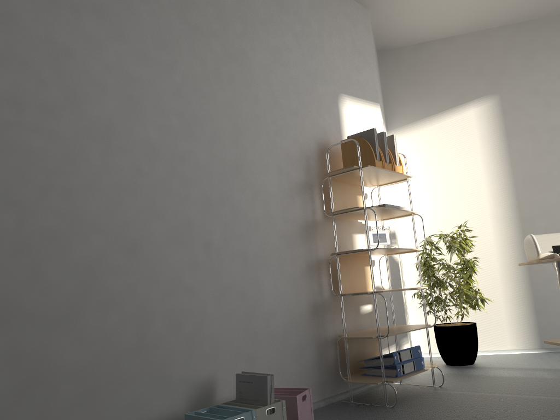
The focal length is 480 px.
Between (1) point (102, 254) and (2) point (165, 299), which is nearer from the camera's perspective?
(1) point (102, 254)

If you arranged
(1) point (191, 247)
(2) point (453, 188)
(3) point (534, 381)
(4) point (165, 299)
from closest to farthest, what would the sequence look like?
(4) point (165, 299)
(1) point (191, 247)
(3) point (534, 381)
(2) point (453, 188)

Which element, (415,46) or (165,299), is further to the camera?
(415,46)

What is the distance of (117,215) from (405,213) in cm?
189

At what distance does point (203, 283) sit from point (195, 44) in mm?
1283

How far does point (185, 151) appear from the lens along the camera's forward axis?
8.02 feet

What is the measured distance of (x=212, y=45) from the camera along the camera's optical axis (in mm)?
2713

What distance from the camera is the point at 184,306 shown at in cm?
228

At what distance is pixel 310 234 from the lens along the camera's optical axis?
3054 mm

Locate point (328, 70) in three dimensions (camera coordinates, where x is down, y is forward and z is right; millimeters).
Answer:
(-1017, 3531, 352)

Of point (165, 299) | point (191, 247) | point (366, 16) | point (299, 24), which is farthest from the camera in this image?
point (366, 16)

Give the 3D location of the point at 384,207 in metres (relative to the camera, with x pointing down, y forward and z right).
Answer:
(-0.01, 2.95, 0.63)

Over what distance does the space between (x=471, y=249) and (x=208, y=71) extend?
297cm

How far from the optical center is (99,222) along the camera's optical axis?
6.70 ft

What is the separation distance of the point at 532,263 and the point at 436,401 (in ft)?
3.12

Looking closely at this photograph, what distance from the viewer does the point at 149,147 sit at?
2.29m

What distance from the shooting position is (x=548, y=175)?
4.30 meters

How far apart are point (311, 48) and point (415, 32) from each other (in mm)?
1668

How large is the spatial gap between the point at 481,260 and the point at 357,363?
1.92 meters

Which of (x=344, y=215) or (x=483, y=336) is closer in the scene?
(x=344, y=215)

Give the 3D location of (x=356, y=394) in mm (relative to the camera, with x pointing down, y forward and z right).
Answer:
(1161, 3059, 481)

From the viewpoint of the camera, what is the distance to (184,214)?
2368 millimetres

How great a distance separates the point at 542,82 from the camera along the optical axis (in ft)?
14.5
